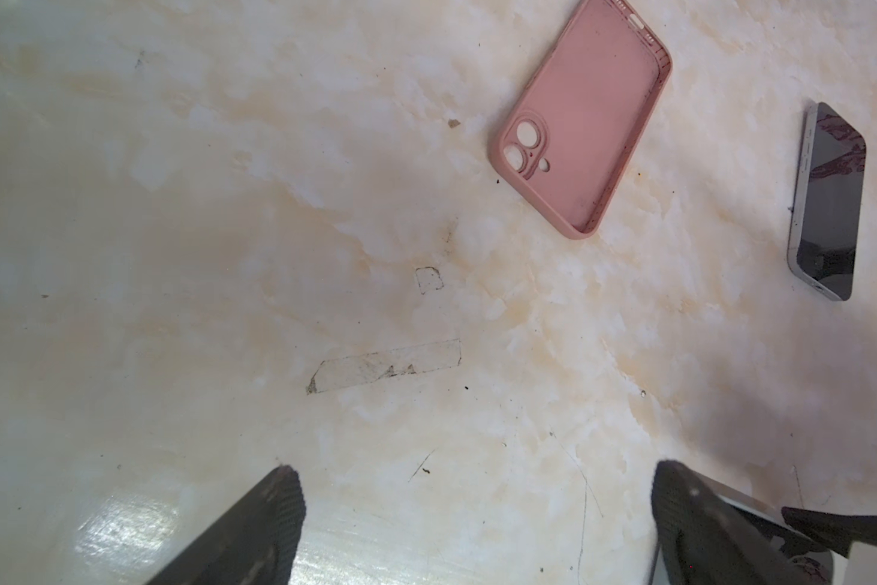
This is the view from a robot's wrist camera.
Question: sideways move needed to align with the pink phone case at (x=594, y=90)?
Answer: Right 3.0 in

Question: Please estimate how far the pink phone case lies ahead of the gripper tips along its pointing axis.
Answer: Roughly 8.0 in

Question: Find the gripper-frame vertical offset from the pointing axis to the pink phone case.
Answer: Up 2.6 in

